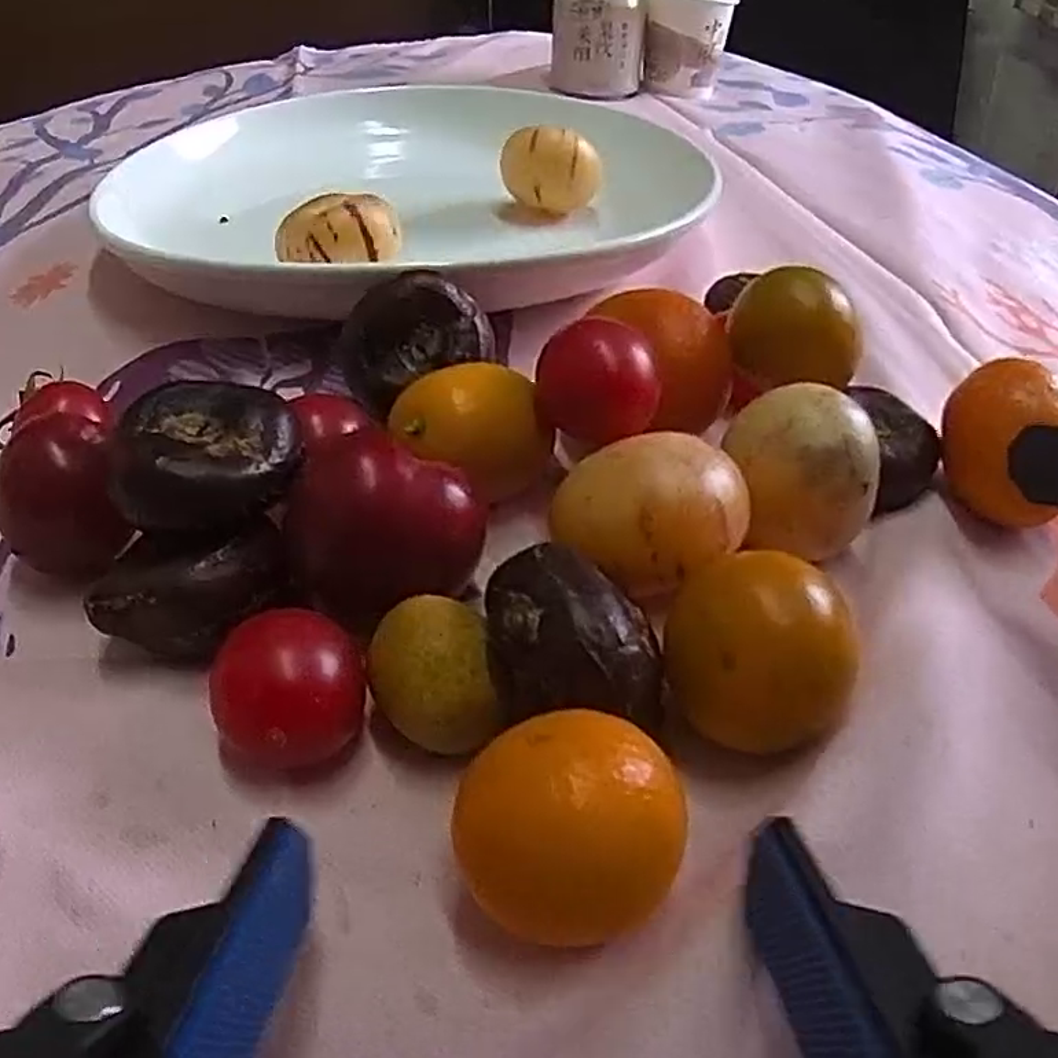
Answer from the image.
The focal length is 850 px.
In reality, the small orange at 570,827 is 4 centimeters wide.
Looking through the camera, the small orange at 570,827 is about 12 centimeters away.
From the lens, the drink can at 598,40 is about 48 centimeters away.
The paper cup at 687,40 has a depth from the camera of 49 centimeters.
